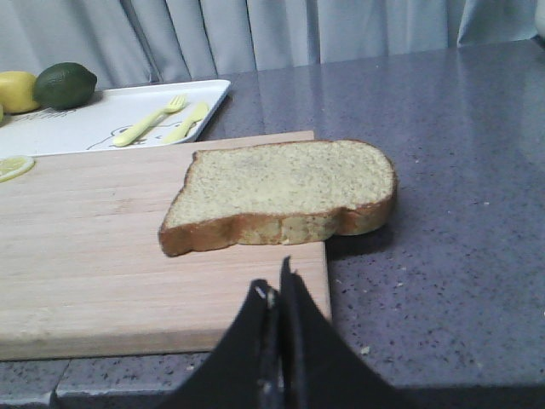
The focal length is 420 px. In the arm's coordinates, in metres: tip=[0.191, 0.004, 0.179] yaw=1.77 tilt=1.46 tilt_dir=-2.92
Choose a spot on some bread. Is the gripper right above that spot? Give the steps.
Bread: at (307, 191)
Going straight down, the gripper lands: below the image
Gap right in the image ~ 0.015 m
Gap up in the image ~ 0.138 m
Image right, in the arm's axes = (cos(yaw), sin(yaw)) = (cos(1.77), sin(1.77)) = (-0.198, 0.980)
Image up, in the arm's axes = (-sin(yaw), cos(yaw)) = (-0.980, -0.198)
Move = gap right * image right + gap up * image up = 0.015 * (-0.198, 0.980) + 0.138 * (-0.980, -0.198) = (-0.138, -0.013) m
Target = tip + move = (0.191, 0.004) + (-0.138, -0.013) = (0.053, -0.009) m
Length of the move = sqrt((-0.138)**2 + (-0.013)**2) = 0.139 m
Lined up (within 0.02 m)? 0.139 >= 0.02, so no
